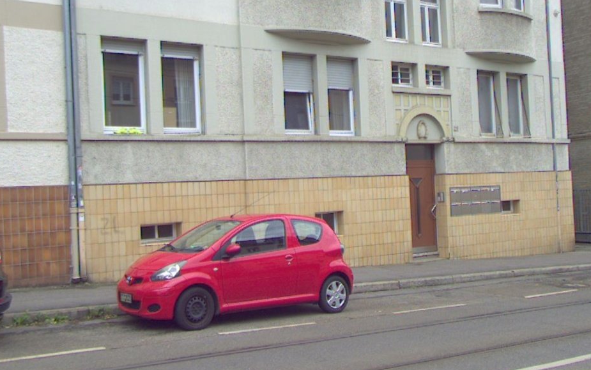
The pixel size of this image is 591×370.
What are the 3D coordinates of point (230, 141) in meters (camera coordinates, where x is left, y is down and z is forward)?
(1.33, -0.85, 12.69)

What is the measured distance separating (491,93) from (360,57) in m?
4.69

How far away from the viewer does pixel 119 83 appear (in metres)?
16.8

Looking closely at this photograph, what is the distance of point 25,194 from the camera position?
1048 centimetres

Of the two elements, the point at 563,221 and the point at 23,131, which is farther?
the point at 563,221

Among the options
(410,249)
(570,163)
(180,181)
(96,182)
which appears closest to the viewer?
(96,182)

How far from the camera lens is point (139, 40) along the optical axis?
39.0ft

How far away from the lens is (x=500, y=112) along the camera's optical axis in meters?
17.2

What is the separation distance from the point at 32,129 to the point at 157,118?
2292mm

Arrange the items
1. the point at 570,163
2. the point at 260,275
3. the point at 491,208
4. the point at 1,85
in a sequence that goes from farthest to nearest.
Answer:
1. the point at 570,163
2. the point at 491,208
3. the point at 1,85
4. the point at 260,275

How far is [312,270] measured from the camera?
9.25 meters

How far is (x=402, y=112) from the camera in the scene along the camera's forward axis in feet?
49.9

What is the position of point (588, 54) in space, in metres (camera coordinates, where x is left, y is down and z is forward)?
(-10.18, -4.38, 22.31)

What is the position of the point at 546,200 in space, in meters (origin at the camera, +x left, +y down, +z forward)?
(-7.11, 0.43, 18.10)

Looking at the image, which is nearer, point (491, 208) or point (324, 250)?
point (324, 250)

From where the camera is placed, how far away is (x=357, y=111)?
1449 centimetres

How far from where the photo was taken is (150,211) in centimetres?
1167

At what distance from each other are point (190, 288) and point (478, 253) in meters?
10.0

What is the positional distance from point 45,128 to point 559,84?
1461cm

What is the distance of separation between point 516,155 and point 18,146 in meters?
12.9

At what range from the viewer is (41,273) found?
10.6 m

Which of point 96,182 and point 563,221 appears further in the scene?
point 563,221

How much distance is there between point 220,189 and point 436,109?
632 cm
